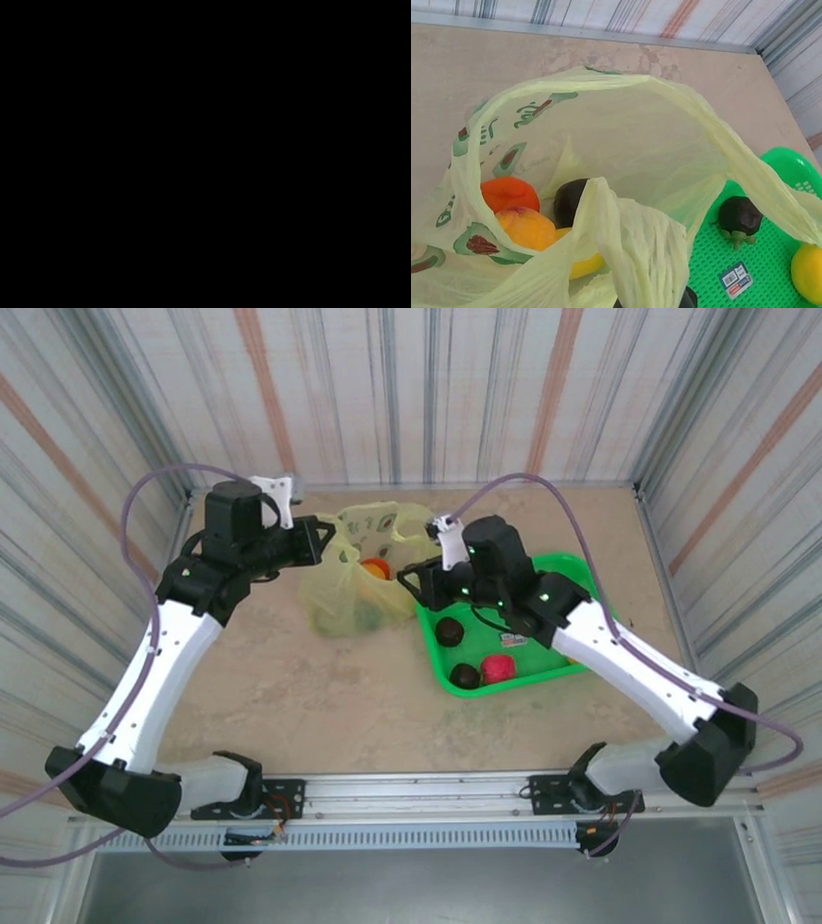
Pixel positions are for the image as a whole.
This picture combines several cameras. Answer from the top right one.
Question: what is distance of the lemon seen at (815, 273) to the camera
Options: 0.510 meters | 0.847 meters
Answer: 0.510 meters

Question: i need the depth for the point at (428, 55)
Options: 0.479 meters | 1.007 meters | 0.227 meters
Answer: 0.479 meters

Question: Find the distance between the point at (442, 54) and the mangosteen seen at (737, 218).
Options: 0.201 meters | 0.452 meters | 0.301 meters | 0.134 meters
Answer: 0.452 meters

Question: The lemon seen at (815, 273) is how far from the point at (425, 218)?
Options: 0.889 meters | 0.165 meters | 0.507 meters | 0.289 meters
Answer: 0.507 meters

Question: camera to the mangosteen seen at (737, 218) distance pls
Options: 0.186 meters | 0.309 meters | 0.511 meters | 0.113 meters
Answer: 0.511 meters

Question: Distance of the point at (726, 249) from the lens?
Options: 0.302 meters | 0.527 meters
Answer: 0.527 meters

